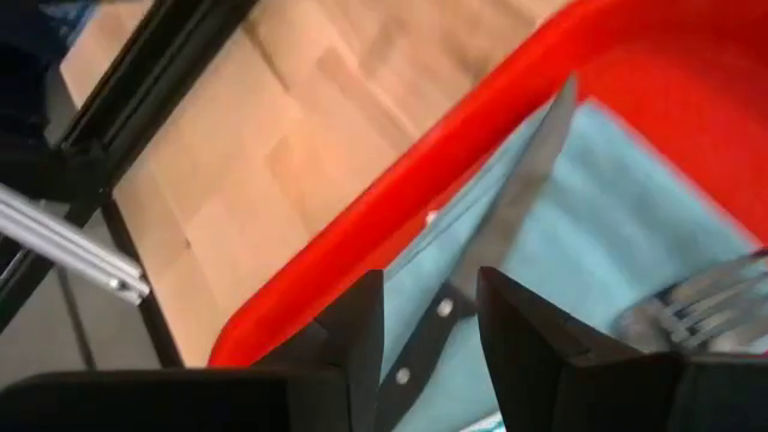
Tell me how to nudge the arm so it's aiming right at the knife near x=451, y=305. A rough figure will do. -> 1 inch right / 2 inches down.
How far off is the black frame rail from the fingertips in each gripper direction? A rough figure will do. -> 7 inches left / 3 inches up / 9 inches forward.
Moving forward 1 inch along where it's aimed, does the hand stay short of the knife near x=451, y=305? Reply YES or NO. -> YES.
